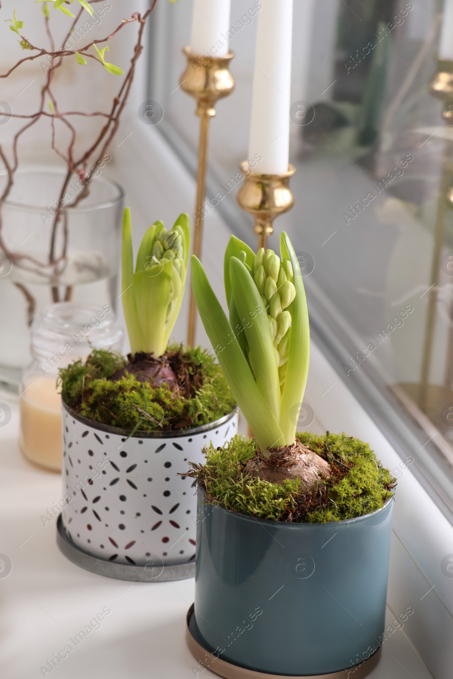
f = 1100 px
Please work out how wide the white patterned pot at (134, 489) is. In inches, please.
5 inches
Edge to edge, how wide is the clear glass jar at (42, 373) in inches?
3 inches
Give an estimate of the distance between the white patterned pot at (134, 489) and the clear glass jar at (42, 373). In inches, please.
8 inches
